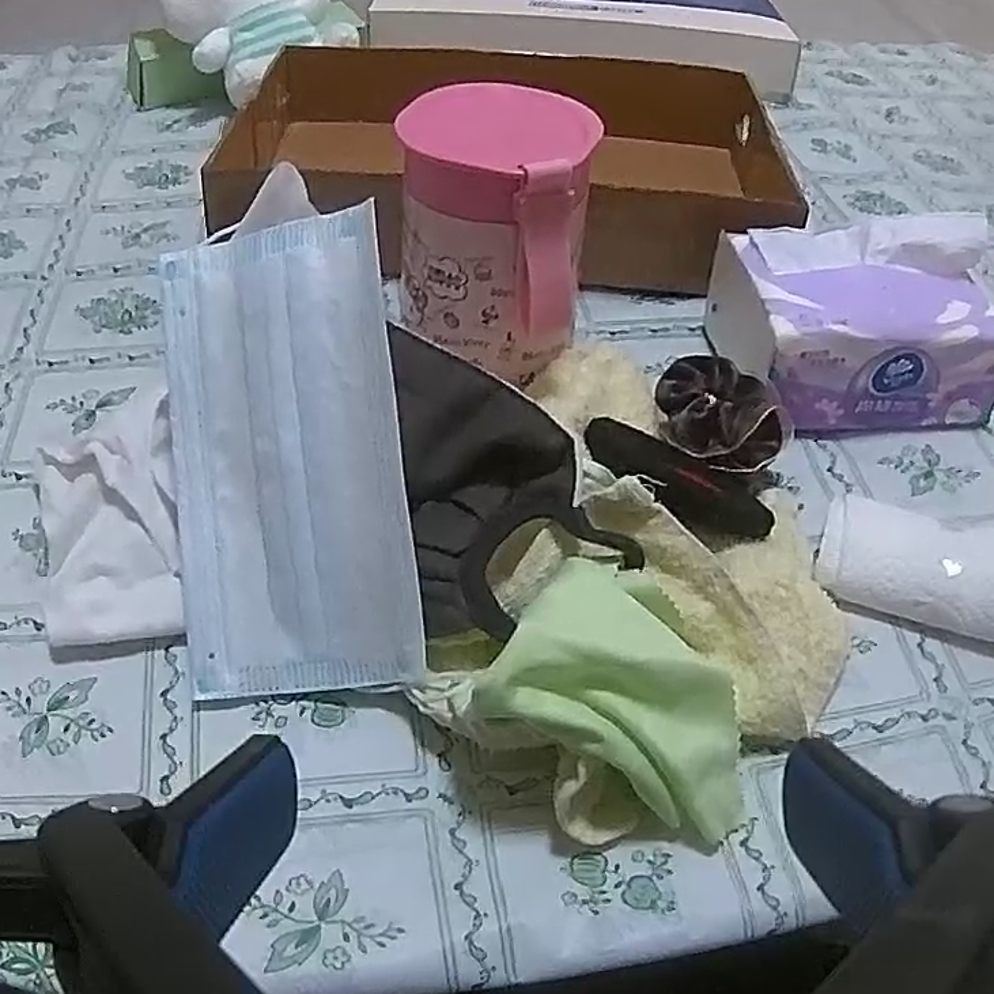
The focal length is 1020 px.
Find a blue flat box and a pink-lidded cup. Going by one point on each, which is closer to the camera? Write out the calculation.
Blue flat box: at (582, 8), depth ≈ 77.4 cm
Pink-lidded cup: at (494, 233), depth ≈ 42.0 cm
Depths: 42.0 < 77.4
Closer to the camera: pink-lidded cup
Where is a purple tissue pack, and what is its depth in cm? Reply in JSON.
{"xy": [868, 328], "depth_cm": 45.3}
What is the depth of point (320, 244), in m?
0.363
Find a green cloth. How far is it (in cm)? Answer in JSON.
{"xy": [616, 695], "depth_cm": 32.0}
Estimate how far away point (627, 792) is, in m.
0.333
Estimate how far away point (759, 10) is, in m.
0.814
